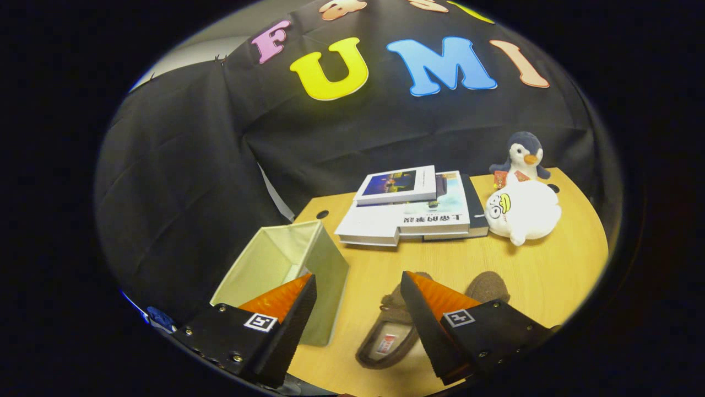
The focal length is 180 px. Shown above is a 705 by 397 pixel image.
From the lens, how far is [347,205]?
70.2 centimetres

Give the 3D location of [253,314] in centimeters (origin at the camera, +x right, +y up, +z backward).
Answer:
(-5.4, -6.5, -6.5)

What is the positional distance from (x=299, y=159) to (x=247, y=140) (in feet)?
1.320

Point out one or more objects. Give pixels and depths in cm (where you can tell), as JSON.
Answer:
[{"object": "wooden table", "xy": [551, 275]}, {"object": "pale green fabric storage box", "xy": [325, 275], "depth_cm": 30.5}, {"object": "white plush toy", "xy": [523, 212]}, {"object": "penguin plush", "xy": [523, 157]}]

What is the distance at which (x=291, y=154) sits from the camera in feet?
2.710

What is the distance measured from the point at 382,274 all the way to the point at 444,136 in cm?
57.7

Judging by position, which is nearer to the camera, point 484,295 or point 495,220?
point 484,295

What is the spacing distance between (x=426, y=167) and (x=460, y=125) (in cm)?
25.2

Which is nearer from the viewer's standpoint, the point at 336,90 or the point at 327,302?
the point at 327,302

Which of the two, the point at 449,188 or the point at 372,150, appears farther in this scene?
the point at 372,150

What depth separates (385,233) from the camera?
382mm

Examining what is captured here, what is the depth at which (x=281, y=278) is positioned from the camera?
40.7cm

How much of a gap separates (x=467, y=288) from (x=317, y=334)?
0.285 meters

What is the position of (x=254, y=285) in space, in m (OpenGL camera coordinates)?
(-0.230, -0.205, -0.318)

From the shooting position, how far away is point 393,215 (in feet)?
1.392

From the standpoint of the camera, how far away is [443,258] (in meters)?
0.337

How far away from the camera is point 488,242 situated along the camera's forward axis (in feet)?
1.031

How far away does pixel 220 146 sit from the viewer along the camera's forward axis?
2.370ft
